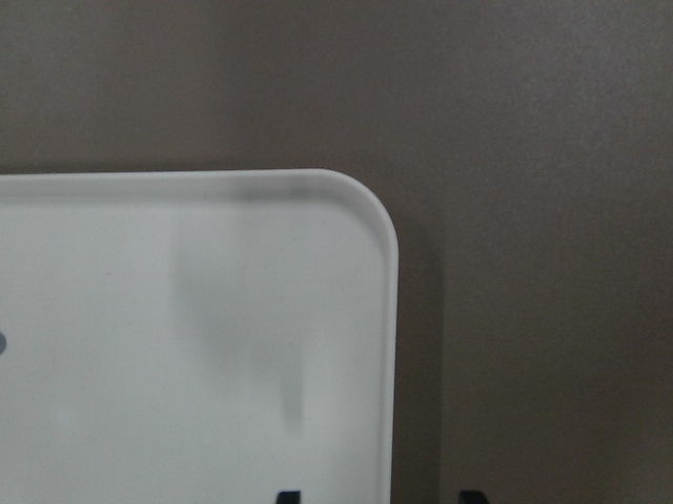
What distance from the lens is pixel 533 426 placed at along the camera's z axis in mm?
170

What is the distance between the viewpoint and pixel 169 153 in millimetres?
209

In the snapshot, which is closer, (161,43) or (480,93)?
(480,93)

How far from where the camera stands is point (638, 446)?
16.2 centimetres

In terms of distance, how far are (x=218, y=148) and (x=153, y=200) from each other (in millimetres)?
35

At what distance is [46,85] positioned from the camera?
22.9 centimetres

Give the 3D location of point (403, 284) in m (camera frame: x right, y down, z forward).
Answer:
(0.025, 0.013, 0.184)

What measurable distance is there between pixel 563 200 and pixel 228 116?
13.6 centimetres

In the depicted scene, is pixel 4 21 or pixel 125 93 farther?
pixel 4 21

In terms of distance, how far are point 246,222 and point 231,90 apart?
58 millimetres

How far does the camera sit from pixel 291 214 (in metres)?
0.19

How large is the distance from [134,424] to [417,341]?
0.12 m

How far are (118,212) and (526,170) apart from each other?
0.547 feet

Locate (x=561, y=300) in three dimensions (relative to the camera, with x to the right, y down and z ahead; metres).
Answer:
(0.079, 0.018, 0.171)

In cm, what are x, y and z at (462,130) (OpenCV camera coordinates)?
(4.7, -4.5, 18.3)

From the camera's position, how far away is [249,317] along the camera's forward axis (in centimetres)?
19.2

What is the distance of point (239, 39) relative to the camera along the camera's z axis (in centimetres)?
20.8

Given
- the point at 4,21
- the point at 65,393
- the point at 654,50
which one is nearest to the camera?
the point at 654,50

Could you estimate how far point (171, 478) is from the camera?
193mm

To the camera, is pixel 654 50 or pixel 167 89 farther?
pixel 167 89

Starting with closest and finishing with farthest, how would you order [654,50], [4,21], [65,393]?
[654,50] < [65,393] < [4,21]

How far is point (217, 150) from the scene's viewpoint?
0.670 feet
